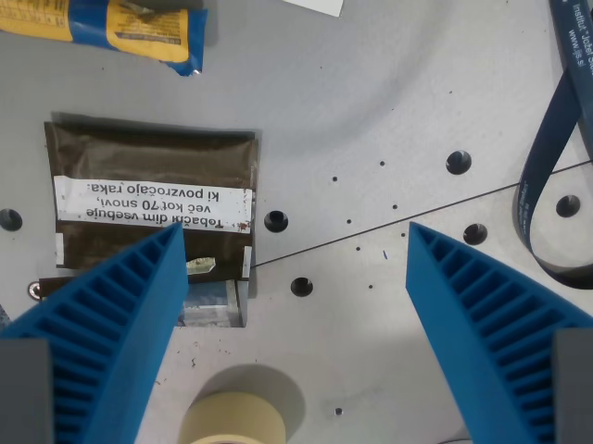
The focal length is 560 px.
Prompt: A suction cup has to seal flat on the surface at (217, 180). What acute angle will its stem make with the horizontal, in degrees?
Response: 86

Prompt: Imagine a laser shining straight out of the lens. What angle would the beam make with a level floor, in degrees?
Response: 66

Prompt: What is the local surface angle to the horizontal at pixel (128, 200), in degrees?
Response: 5

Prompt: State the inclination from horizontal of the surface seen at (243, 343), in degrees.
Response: 0

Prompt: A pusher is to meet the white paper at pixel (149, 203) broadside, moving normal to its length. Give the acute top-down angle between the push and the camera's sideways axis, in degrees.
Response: 84

